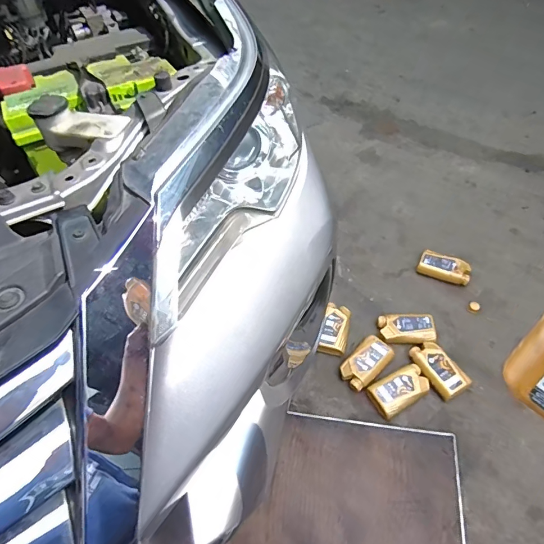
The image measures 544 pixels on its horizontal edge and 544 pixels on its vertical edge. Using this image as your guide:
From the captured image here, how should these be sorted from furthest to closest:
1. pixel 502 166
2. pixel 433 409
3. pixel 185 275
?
pixel 502 166 > pixel 433 409 > pixel 185 275

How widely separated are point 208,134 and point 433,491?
4.301ft

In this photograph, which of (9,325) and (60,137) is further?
(60,137)

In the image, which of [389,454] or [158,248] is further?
[389,454]

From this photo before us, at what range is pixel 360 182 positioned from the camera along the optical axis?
219.9 centimetres

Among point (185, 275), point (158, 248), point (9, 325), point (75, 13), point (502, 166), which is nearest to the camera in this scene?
point (9, 325)

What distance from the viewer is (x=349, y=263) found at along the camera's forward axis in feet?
6.246

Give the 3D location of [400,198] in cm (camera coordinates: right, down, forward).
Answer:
(69.3, -39.4, 219.6)

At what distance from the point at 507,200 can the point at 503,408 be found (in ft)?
3.629

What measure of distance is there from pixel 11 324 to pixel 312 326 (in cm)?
63.5

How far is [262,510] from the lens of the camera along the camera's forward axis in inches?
51.13

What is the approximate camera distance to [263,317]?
1.748 ft

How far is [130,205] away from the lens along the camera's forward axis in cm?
43.5

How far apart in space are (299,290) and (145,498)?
1.026 feet

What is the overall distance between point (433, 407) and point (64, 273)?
140.8 centimetres

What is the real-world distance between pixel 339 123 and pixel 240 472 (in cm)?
242.6

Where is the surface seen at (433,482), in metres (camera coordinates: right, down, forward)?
(0.513, 0.670, 1.301)

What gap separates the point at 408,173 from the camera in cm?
227.1

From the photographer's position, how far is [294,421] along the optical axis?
142.8 centimetres

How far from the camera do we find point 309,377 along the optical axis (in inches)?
61.65

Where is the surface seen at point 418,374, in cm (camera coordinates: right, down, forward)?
(53.5, 37.1, 148.7)

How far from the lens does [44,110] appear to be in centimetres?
54.1

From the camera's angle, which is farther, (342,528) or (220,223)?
(342,528)
